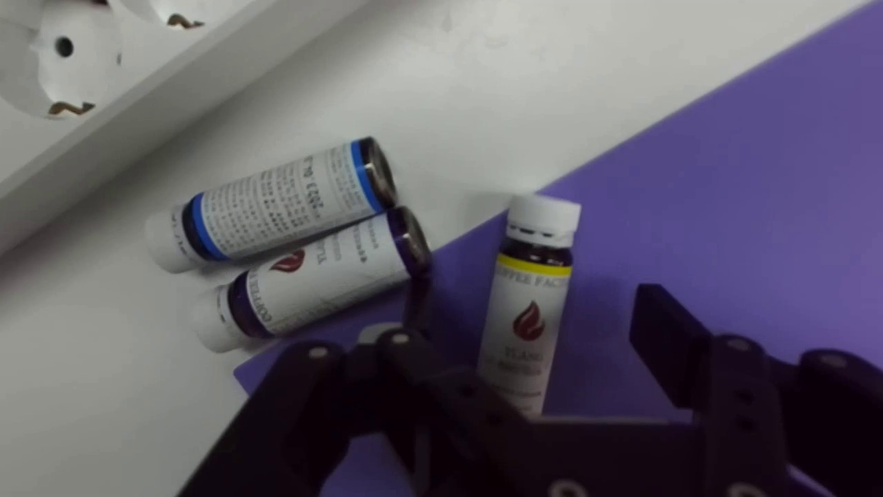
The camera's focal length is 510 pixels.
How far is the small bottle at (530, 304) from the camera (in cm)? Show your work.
True size ≈ 2.3 cm
Opposite edges: (490, 297), (563, 311)
Apparent size = √((563 − 490)² + (311 − 297)²) = 74 px
Distance from the camera = focal length × true size / apparent size = 510 × 2.3 / 74 = 15.9 cm
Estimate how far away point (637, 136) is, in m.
0.166
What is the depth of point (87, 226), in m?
0.181
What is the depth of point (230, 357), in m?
0.188
